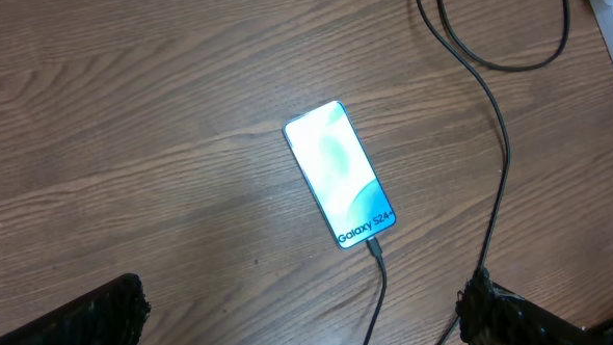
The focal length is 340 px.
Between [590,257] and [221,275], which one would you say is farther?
[590,257]

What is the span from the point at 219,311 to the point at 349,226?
0.555 feet

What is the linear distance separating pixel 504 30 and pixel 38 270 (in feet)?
2.000

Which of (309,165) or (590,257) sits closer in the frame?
(309,165)

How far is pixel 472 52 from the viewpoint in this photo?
1.380ft

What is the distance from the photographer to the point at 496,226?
0.415m

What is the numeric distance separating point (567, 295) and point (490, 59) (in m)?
0.318

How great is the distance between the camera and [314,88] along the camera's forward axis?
39.4 centimetres

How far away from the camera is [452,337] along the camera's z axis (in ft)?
1.304

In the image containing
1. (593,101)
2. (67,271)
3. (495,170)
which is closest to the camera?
(67,271)

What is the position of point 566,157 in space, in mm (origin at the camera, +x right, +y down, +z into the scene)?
(342, -20, 436)

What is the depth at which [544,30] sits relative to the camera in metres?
0.444

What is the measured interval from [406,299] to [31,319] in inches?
15.67

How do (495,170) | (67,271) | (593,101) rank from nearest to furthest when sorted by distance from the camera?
(67,271)
(495,170)
(593,101)

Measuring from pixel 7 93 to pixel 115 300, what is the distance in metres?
0.392

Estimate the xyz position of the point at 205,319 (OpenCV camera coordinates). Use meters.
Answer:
(-0.109, 0.158, 0.361)

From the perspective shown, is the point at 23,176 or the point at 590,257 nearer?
the point at 23,176

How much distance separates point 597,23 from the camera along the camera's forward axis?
1.495ft

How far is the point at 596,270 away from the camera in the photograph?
0.431m

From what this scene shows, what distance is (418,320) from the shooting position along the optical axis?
1.291 ft

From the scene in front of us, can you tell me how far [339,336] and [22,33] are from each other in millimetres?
473

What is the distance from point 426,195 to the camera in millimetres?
405

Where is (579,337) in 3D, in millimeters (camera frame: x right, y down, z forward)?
(51, 31, 62)
